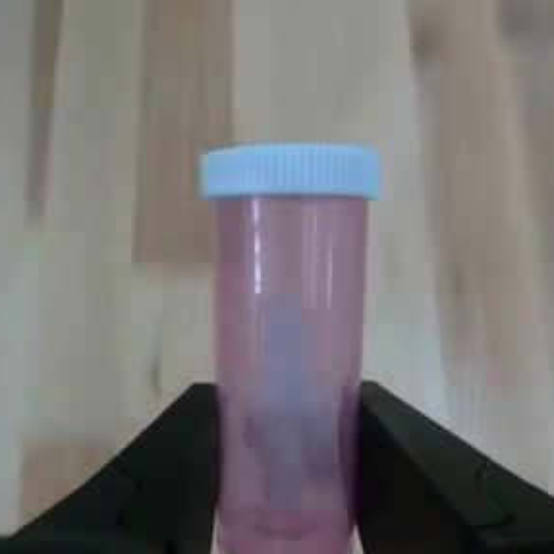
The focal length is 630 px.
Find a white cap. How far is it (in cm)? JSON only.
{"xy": [290, 172], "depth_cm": 8.5}
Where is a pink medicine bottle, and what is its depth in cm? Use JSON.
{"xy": [288, 358], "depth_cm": 8.9}
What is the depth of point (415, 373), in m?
0.261
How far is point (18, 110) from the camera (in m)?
0.315
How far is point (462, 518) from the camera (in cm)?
6.2
